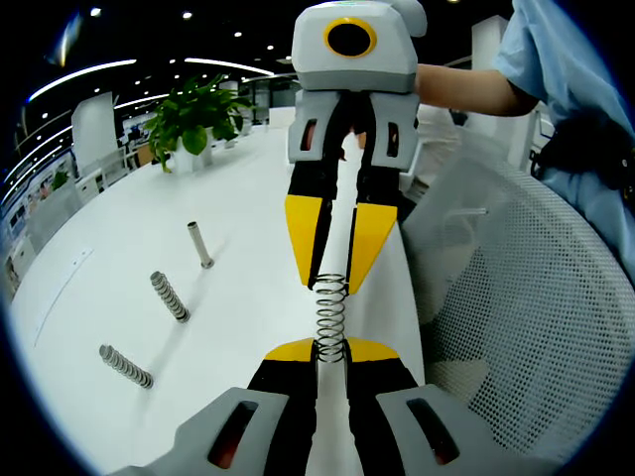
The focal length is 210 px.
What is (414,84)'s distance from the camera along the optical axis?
0.100 meters

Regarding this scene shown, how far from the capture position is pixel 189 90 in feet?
1.240

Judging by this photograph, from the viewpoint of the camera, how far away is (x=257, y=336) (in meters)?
0.162

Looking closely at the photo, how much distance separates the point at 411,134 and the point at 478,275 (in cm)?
15.9

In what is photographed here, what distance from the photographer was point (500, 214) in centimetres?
16.7

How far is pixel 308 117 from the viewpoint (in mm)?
121

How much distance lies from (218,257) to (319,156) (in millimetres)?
194

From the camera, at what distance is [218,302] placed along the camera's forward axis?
0.187 m

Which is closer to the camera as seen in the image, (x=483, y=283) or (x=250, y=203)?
(x=483, y=283)

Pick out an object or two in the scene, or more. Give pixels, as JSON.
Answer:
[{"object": "spring", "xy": [330, 315]}]

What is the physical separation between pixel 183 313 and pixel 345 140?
91.2cm

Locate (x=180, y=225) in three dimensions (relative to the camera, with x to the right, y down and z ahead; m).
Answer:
(-0.250, -0.028, 0.297)

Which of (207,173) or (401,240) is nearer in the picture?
(401,240)

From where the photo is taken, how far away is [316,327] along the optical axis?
0.173 m

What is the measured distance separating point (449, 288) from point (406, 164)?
0.520ft

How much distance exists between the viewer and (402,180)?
0.359ft

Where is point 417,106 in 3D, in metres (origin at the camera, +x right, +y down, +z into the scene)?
(0.059, -0.087, 0.107)

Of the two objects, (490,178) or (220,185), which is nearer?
(490,178)
